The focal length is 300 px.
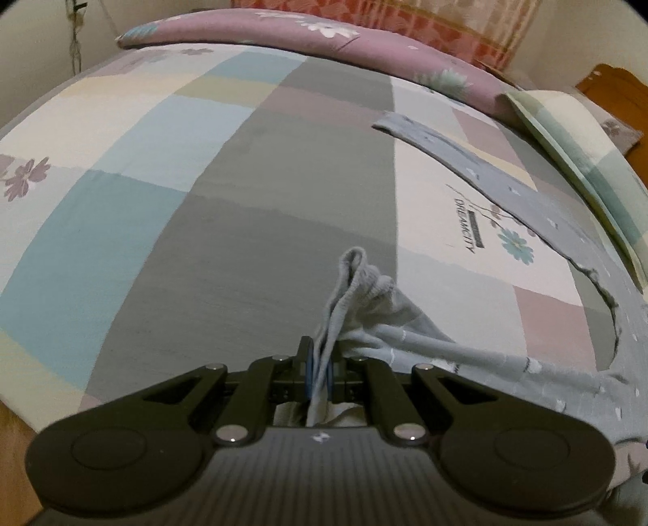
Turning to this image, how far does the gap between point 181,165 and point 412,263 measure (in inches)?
11.80

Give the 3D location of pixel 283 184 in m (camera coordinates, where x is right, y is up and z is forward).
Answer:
(-0.045, 0.104, 0.342)

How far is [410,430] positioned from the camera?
2.38 inches

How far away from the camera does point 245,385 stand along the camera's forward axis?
7.9 centimetres

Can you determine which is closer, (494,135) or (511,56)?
(494,135)

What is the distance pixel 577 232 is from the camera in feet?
1.535

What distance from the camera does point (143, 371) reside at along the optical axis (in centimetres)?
19.9

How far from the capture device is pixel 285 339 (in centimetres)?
23.9

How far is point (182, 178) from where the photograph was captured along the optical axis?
320mm

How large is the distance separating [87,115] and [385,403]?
638 millimetres

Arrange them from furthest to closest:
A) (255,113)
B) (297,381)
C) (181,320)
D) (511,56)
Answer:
(511,56) → (255,113) → (181,320) → (297,381)

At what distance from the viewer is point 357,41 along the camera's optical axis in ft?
2.210

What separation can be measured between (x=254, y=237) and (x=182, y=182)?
0.122 m

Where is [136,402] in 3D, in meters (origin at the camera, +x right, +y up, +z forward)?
(-0.048, -0.033, 0.062)

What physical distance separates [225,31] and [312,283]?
88.2 centimetres

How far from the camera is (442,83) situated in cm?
70.7

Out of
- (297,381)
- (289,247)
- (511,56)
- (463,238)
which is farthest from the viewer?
(511,56)

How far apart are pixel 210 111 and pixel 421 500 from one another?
0.526 m

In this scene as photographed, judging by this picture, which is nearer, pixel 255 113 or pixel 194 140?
pixel 194 140

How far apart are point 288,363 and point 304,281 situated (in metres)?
0.173

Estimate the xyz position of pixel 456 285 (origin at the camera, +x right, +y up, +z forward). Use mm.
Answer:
(147, -13, 308)

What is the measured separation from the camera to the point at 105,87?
452 mm

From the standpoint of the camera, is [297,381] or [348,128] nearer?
[297,381]
